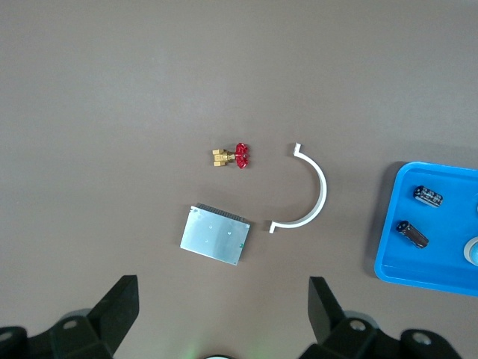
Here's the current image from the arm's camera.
Operator question: how far should I jog the arm left/right and up/down to center on the red valve (cm)? Return JSON. Count right and up as positive.
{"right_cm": 1.0, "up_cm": 8.3}
Approach-axis distance from fingertips to the red valve, please. Answer in cm. Return JSON.
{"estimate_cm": 42.1}
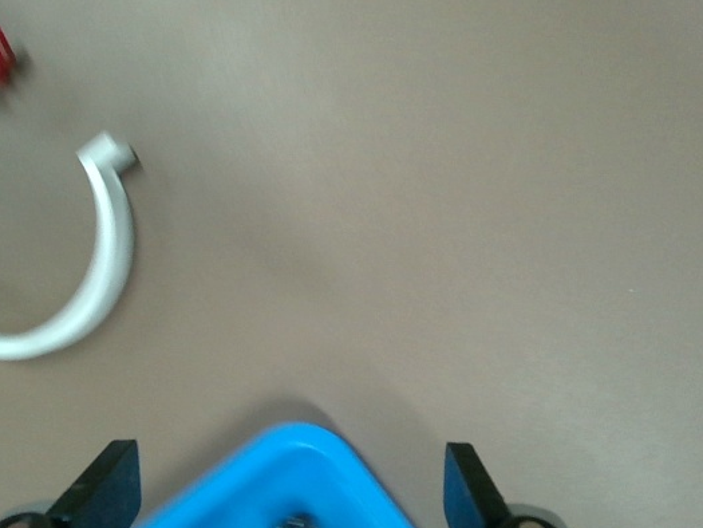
Operator question: how far should I jog the arm left/right and up/down to center on the white curved clip (cm)? Return JSON. Use signs: + is right and up.
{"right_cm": -13.1, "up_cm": 12.1}
Approach-axis distance from fingertips to the white curved clip, please. Answer in cm. Return JSON.
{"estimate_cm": 17.6}
